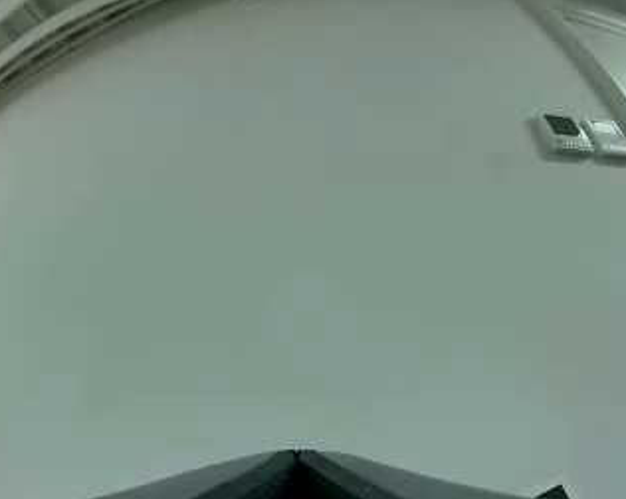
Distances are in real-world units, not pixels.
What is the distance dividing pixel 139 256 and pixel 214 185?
0.16m

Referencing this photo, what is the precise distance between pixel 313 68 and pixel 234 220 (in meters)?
0.38

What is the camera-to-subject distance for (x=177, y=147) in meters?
0.53

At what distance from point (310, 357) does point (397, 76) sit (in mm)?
537

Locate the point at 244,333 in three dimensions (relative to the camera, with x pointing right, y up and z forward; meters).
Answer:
(-0.084, -0.102, 0.349)

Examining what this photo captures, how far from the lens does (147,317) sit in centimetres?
37.4

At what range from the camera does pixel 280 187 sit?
44.8cm

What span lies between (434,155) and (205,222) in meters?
0.36

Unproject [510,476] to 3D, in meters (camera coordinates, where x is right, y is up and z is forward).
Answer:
(0.228, -0.240, 0.242)

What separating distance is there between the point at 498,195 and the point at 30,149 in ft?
3.69

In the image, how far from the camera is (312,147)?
479 millimetres

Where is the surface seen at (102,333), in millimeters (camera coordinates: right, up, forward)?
(-314, -115, 371)

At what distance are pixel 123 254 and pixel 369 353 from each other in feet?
1.31

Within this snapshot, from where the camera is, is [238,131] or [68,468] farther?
[238,131]

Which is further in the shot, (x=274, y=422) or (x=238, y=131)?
(x=238, y=131)

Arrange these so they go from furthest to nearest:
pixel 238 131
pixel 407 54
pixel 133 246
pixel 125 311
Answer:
pixel 407 54
pixel 238 131
pixel 133 246
pixel 125 311

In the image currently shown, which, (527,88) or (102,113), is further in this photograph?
(102,113)

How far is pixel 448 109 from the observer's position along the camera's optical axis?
0.50 meters

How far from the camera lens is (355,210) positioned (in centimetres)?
41.4

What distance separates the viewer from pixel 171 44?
76.0 cm

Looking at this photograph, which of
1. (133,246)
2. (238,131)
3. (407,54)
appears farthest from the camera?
(407,54)

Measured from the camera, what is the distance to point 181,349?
0.35 meters

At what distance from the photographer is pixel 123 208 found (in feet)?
1.56
